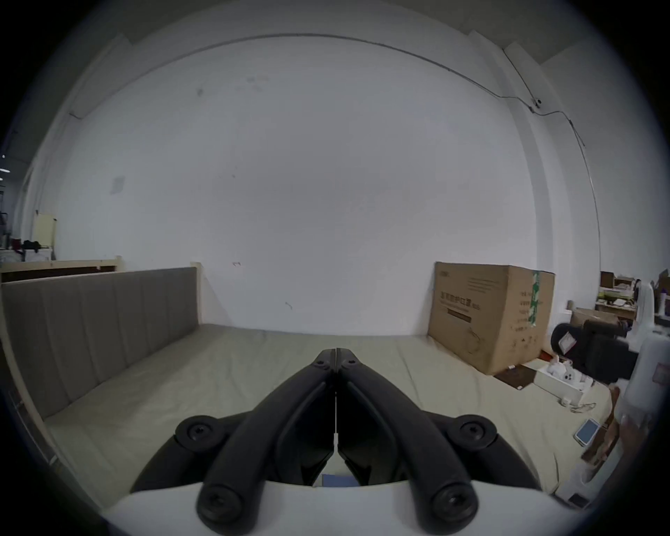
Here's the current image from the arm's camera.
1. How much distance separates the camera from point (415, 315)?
122.5 cm
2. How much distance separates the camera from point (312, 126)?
111.1 cm
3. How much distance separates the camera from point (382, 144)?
115.8 cm
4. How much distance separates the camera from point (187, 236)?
104.6 cm
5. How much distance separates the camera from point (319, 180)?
113.1 cm
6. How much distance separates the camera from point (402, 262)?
120.1 cm
